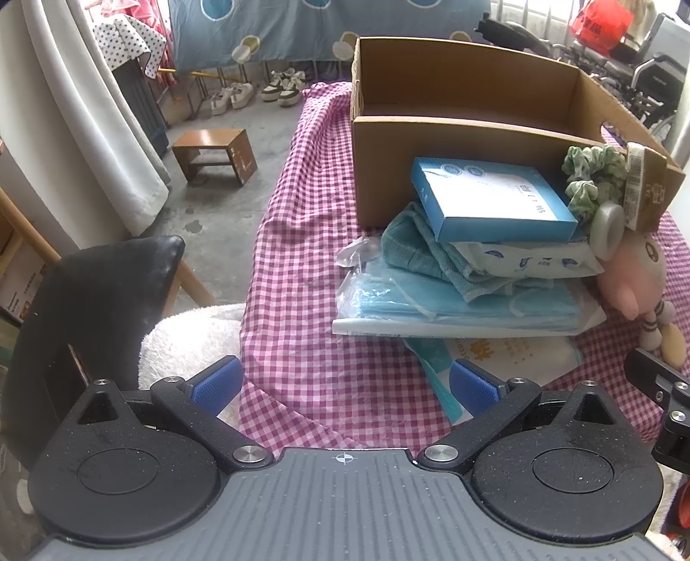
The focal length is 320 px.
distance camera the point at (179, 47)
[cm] That's 131.4 centimetres.
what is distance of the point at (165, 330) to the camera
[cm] Depth: 29.3 centimetres.
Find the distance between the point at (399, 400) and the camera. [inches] Roughly 8.6 inches from the viewpoint.
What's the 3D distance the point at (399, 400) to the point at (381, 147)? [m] Around 0.187 metres, point to point.
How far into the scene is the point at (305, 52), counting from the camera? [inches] Roughly 55.8 inches from the viewpoint.
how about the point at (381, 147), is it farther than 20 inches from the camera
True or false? false
